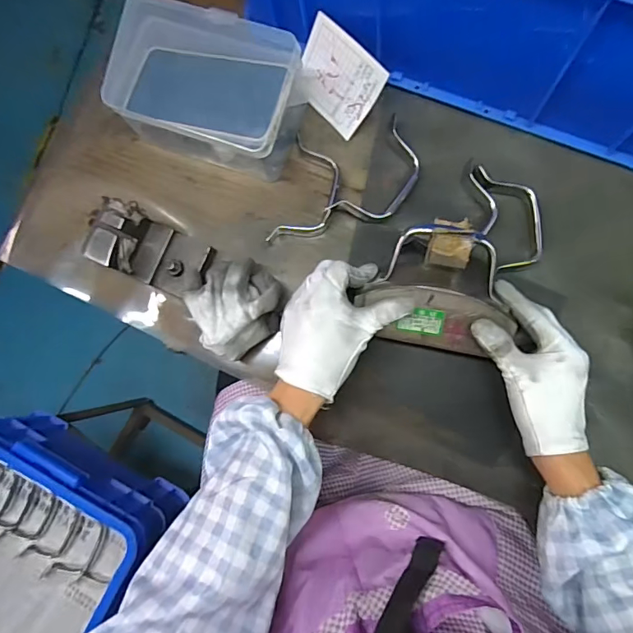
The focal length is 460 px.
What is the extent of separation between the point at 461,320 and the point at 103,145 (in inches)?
16.99

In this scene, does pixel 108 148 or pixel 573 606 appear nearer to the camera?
pixel 573 606

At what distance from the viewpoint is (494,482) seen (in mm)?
440

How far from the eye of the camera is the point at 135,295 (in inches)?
19.89

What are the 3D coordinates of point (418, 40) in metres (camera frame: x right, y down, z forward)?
(0.103, -0.277, 0.470)

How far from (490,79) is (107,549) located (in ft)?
2.52

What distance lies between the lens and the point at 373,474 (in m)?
0.56

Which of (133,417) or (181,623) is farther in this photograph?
(133,417)

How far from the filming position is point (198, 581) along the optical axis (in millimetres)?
318

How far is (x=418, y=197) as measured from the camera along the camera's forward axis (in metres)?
0.48

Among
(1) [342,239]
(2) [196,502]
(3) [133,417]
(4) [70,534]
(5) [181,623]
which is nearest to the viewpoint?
(5) [181,623]

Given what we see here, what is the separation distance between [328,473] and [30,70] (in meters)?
1.97

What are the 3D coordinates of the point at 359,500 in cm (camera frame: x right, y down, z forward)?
(4.3, 18.1, 45.6)

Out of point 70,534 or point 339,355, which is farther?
point 70,534

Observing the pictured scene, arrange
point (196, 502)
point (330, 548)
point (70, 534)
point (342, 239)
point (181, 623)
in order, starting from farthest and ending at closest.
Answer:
point (70, 534)
point (342, 239)
point (330, 548)
point (196, 502)
point (181, 623)

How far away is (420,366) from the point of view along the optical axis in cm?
45.6

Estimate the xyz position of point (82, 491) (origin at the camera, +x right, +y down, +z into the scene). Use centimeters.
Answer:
(-30.7, 22.9, 60.8)

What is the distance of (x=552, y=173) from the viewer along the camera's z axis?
1.510 feet

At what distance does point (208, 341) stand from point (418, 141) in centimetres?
29.3

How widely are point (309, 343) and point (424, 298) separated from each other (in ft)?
0.34

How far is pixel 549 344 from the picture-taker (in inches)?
14.98

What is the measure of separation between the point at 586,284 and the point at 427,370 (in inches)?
7.04

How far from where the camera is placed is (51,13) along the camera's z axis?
1719mm
